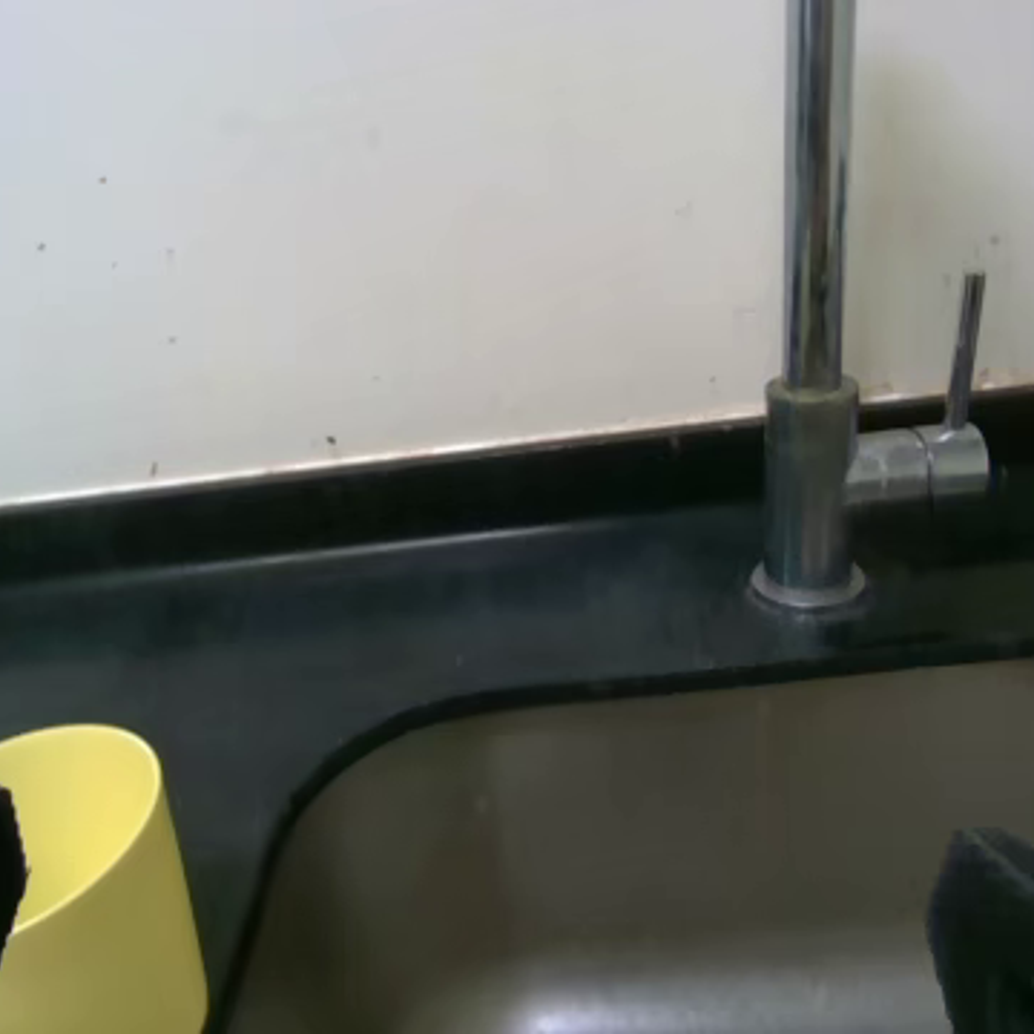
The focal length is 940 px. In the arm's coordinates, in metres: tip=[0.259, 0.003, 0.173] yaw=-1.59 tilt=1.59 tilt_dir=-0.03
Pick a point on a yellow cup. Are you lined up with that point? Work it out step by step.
Yellow cup: at (99, 960)
Going straight down, the gripper lands: below the picture
Gap right in the picture ≈ -0.104 m
Gap up in the picture ≈ 0.072 m
Picture right, in the arm's axes = (cos(yaw), sin(yaw)) = (cos(-1.59), sin(-1.59)) = (-0.019, -1.000)
Picture up, in the arm's axes = (-sin(yaw), cos(yaw)) = (1.000, -0.019)
Move = gap right · picture right + gap up · picture up = -0.104 · (-0.019, -1.000) + 0.072 · (1.000, -0.019) = (0.074, 0.103) m
Goal = tip + move = (0.259, 0.003) + (0.074, 0.103) = (0.333, 0.106) m
Distance to move = √(0.074² + 0.103²) = 0.127 m
Lined up (within 0.02 m)? 0.127 ≥ 0.02, so no
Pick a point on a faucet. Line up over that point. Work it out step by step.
Faucet: at (834, 469)
Going straight down, the gripper lands: below the picture
Gap right in the picture ≈ 0.128 m
Gap up in the picture ≈ 0.288 m
Picture right, in the arm's axes = (cos(yaw), sin(yaw)) = (cos(-1.59), sin(-1.59)) = (-0.019, -1.000)
Picture up, in the arm's axes = (-sin(yaw), cos(yaw)) = (1.000, -0.019)
Move = gap right · picture right + gap up · picture up = 0.128 · (-0.019, -1.000) + 0.288 · (1.000, -0.019) = (0.286, -0.133) m
Goal = tip + move = (0.259, 0.003) + (0.286, -0.133) = (0.545, -0.130) m
Distance to move = √(0.286² + (-0.133)²) = 0.315 m
Lined up before the move (within 0.02 m)? 0.315 ≥ 0.02, so no
